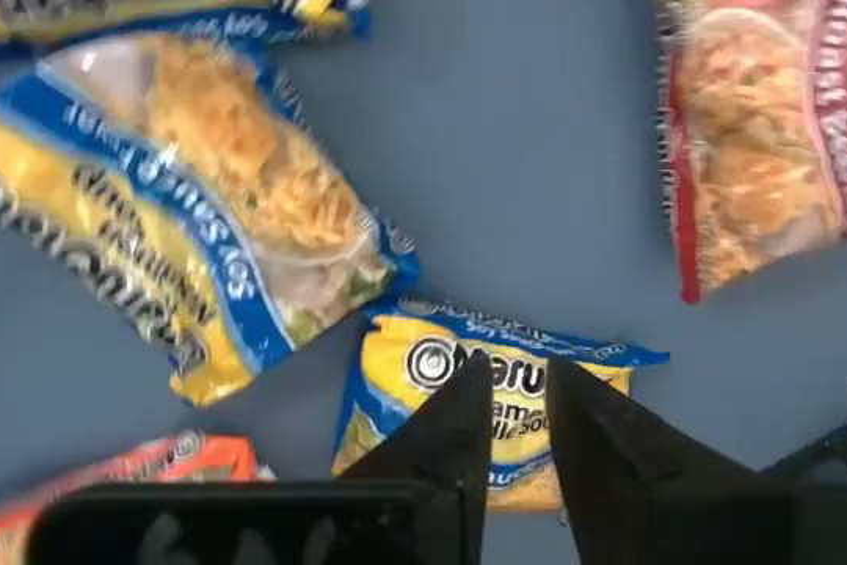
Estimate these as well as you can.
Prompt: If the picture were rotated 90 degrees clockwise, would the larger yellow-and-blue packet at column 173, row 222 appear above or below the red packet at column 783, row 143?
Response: above

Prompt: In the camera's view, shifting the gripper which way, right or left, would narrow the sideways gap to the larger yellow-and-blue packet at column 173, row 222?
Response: left

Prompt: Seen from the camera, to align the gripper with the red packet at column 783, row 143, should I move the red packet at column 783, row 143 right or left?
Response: left

